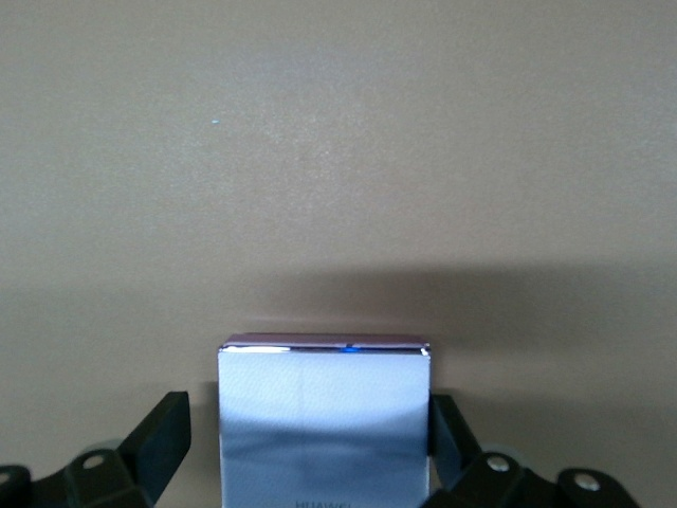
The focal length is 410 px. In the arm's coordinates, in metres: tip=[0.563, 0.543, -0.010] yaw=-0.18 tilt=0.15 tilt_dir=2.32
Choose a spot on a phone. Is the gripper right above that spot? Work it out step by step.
Phone: at (310, 416)
Going straight down, the gripper lands at: (314, 404)
Offset right in the picture ~ 0.004 m
Offset up in the picture ~ 0.006 m, after correcting for the viewing angle (in raw pixels, the point is below the landing spot)
Picture right, in the arm's axes = (cos(yaw), sin(yaw)) = (cos(-0.18), sin(-0.18)) = (0.984, -0.179)
Picture up, in the arm's axes = (-sin(yaw), cos(yaw)) = (0.179, 0.984)
Move = offset right * picture right + offset up * picture up = 0.004 * (0.984, -0.179) + 0.006 * (0.179, 0.984) = (0.005, 0.005) m
New position = tip + move = (0.563, 0.543) + (0.005, 0.005) = (0.568, 0.548) m
Length of the move = sqrt(0.005**2 + 0.005**2) = 0.007 m
Lined up (within 0.02 m)? 0.007 < 0.02, so yes
